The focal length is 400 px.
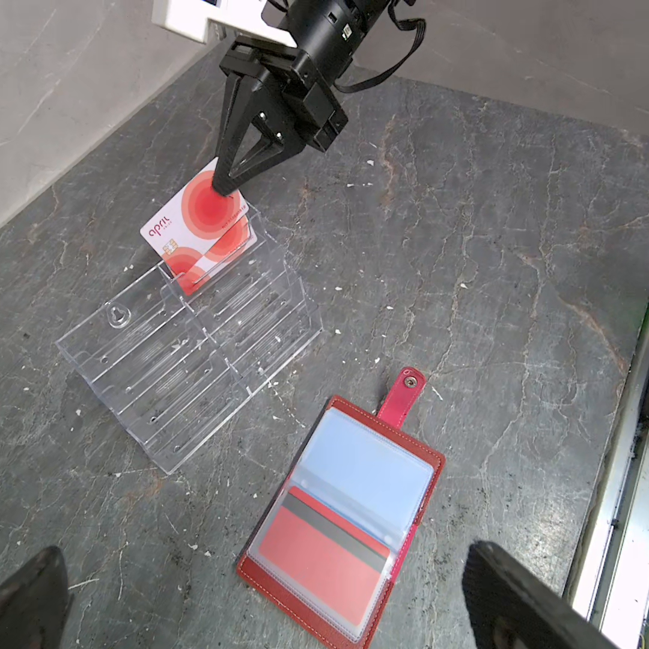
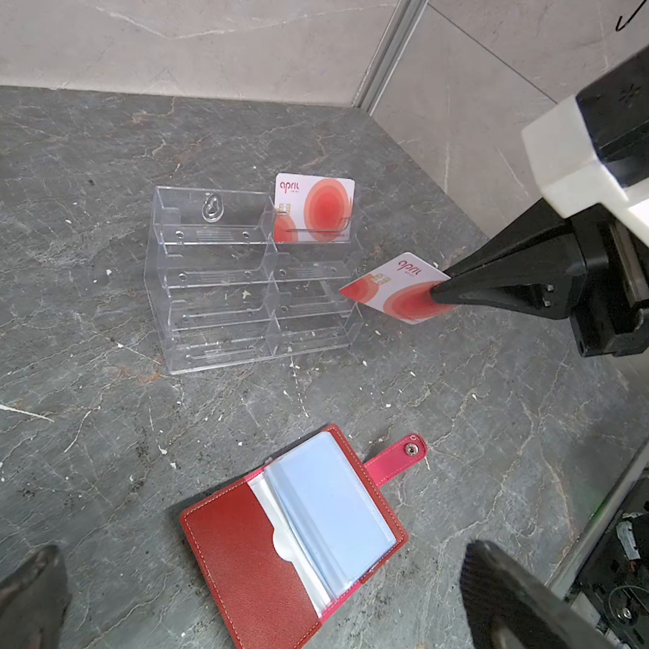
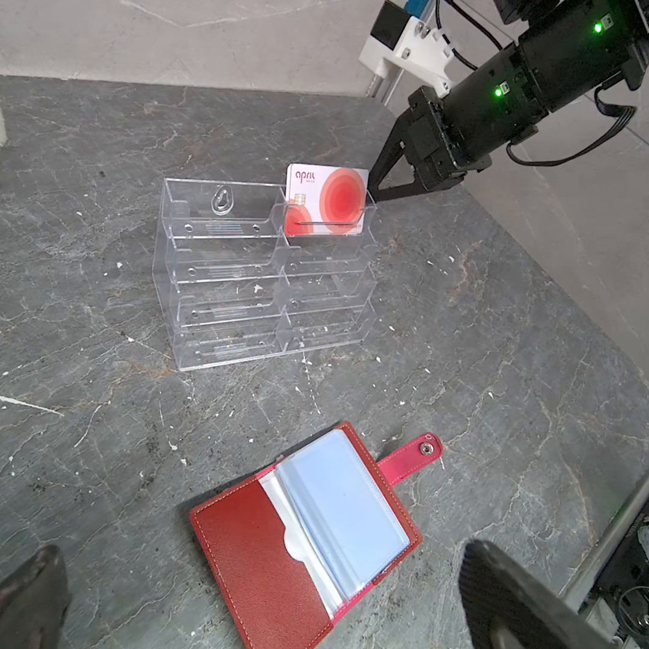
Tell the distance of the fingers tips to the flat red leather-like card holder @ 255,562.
190mm

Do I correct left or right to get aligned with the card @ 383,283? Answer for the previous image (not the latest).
Right

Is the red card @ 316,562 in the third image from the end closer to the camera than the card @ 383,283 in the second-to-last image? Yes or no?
No

